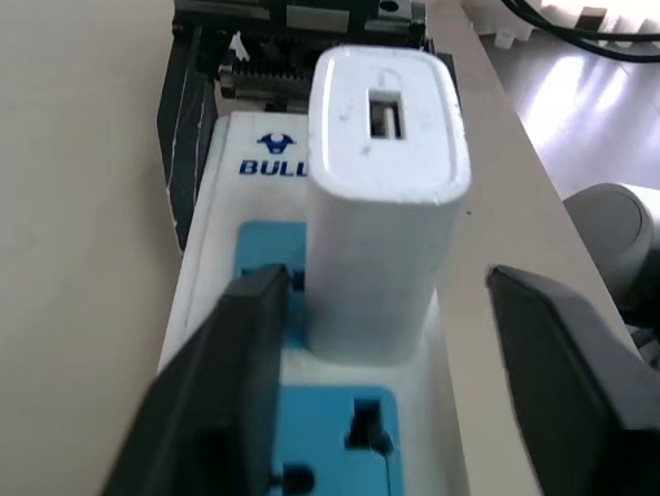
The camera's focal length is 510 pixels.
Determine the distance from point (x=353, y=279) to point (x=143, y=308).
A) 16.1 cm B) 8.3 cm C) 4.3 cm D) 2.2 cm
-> B
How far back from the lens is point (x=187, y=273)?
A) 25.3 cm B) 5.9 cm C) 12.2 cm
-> C
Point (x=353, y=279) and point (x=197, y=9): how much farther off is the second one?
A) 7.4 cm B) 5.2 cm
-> A
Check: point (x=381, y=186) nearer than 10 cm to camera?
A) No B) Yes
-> B
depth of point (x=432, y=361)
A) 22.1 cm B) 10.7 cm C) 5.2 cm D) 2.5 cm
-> B
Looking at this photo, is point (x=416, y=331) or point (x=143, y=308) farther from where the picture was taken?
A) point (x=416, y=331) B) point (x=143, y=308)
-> B
